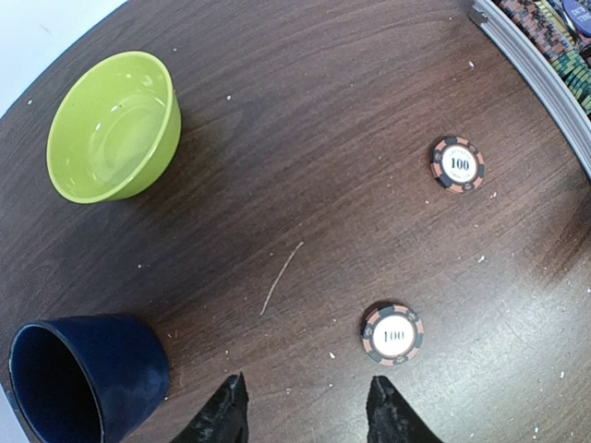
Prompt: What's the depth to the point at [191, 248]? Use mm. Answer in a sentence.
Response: The estimated depth of the point at [191, 248] from the camera is 208 millimetres.

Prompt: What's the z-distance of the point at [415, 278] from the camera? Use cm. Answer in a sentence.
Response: Seen from the camera, the point at [415, 278] lies at a depth of 19 centimetres.

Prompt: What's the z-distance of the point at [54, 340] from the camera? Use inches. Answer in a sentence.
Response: The point at [54, 340] lies at roughly 6 inches from the camera.

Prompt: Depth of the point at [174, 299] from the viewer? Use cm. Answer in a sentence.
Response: The point at [174, 299] sits 21 centimetres from the camera.

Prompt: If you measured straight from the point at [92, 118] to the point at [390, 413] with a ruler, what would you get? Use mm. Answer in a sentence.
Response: Going straight from the point at [92, 118] to the point at [390, 413] covers 269 millimetres.

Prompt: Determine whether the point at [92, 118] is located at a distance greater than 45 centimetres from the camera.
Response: no

